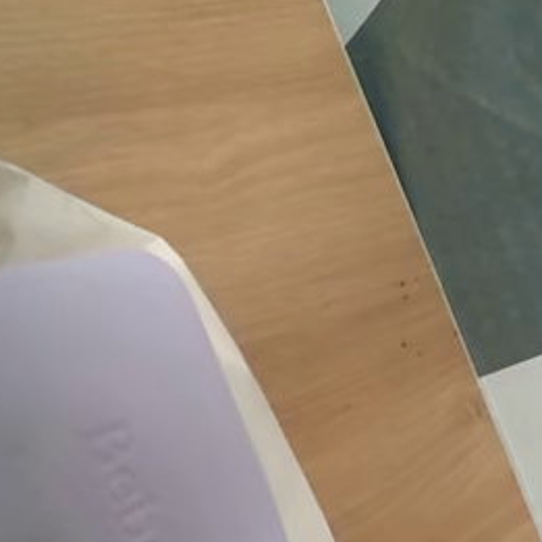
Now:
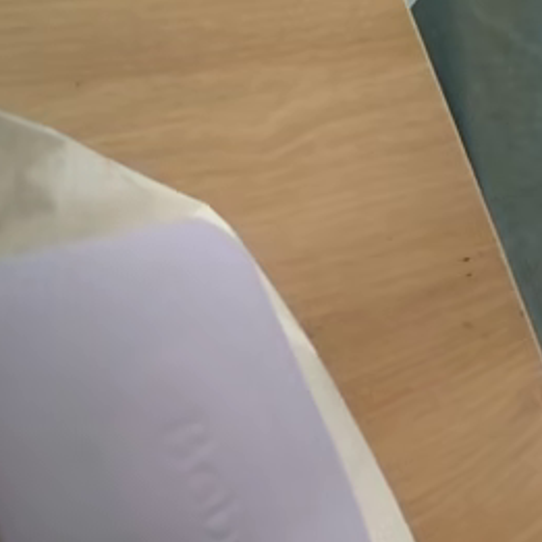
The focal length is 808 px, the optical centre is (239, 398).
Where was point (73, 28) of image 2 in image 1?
[26, 70]
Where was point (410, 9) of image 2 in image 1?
[344, 49]
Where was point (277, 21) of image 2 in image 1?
[219, 63]
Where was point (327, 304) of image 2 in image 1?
[269, 326]
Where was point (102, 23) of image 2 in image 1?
[53, 66]
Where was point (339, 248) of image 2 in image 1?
[281, 273]
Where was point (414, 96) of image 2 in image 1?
[350, 131]
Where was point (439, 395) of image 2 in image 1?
[377, 411]
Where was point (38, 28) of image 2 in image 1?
out of view
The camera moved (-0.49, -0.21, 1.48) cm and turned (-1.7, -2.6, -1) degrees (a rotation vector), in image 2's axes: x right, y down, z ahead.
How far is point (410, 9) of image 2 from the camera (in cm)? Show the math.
Same point in image 1: (344, 49)
Lens distortion: small
With the camera's turn undone = (344, 49) rotated by (1.7, 2.6, 1) degrees = (390, 20)
Disparity in x = 390 - 410 = -20 px
Pixels from centre = 390 - 239 = 151 px
Depth = (focal length × move right - pixels from centre × move ahead) / disparity = (808 × (-0.49) - 151 × 1.48) / (-20) = (-395.92 - 223.48) / (-20) = -619.4 / (-20) = 31.0 cm
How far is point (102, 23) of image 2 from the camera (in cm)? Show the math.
Same point in image 1: (53, 66)
Lens distortion: small
With the camera's turn undone = (53, 66) rotated by (1.7, 2.6, 1) degrees = (95, 38)
Disparity in y = 38 - 23 = 15 px
Pixels from centre = 38 - 398 = -360 px
Depth = (focal length × move down - pixels from centre × move ahead) / disparity = (808 × (-0.21) - (-360) × 1.48) / 15 = (-169.68 - (-532.8)) / 15 = 363.12 / 15 = 24.2 cm
